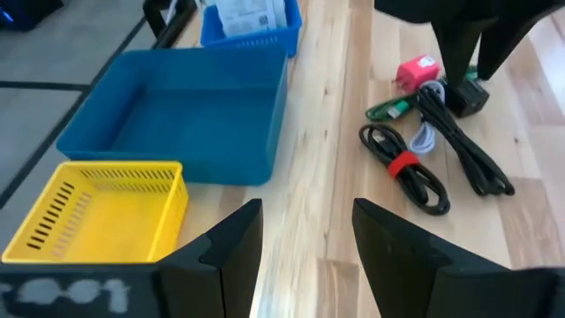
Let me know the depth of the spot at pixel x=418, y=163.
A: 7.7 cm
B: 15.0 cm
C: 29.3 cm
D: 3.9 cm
C
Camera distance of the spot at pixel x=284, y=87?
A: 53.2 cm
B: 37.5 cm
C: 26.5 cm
B
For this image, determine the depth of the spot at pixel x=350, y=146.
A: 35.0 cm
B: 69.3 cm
A
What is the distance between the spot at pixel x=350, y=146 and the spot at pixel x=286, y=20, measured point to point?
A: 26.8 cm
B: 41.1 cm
A
